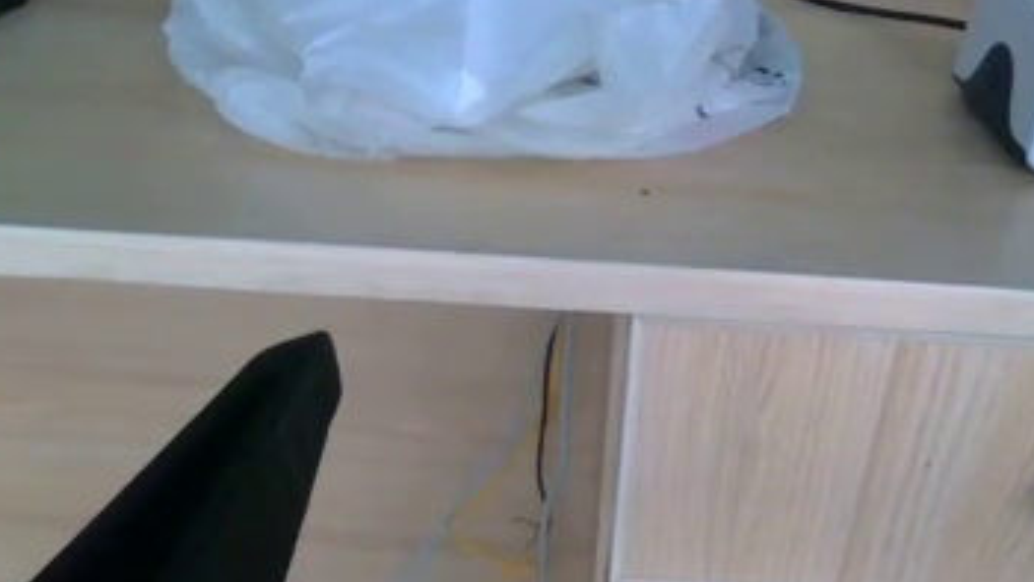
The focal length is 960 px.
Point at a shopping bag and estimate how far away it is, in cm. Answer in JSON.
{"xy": [483, 31], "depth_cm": 26.2}
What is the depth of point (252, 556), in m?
0.099
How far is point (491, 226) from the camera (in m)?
0.311
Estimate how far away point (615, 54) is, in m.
0.273
